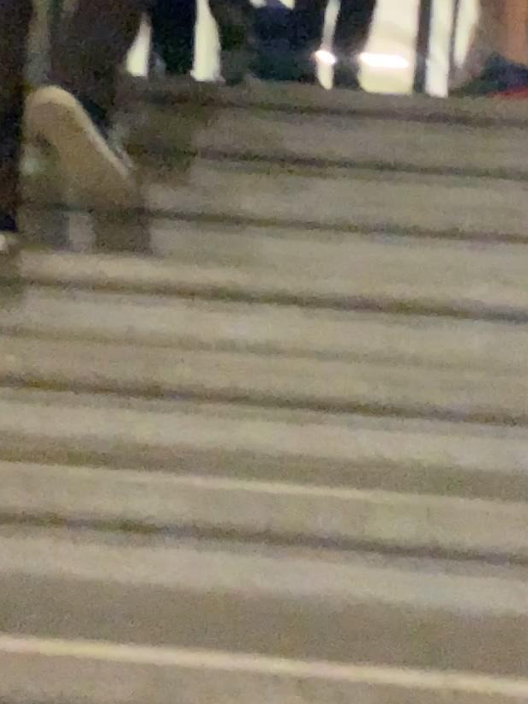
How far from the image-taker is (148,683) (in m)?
1.73

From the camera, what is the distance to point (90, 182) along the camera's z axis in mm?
2410

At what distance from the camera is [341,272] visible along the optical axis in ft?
9.10

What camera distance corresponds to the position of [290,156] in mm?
3334

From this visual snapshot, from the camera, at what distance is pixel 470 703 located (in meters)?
1.69

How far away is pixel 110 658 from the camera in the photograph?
1.77 meters

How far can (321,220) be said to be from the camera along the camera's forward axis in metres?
3.00

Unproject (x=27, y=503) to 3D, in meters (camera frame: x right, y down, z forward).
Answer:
(-0.35, 0.22, 2.06)

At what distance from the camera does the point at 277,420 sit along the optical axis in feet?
7.55

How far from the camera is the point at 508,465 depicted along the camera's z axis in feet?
7.34

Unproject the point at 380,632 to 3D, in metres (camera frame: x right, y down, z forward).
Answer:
(0.16, 0.39, 1.90)

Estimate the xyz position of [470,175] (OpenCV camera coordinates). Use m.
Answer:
(0.49, -0.42, 3.21)
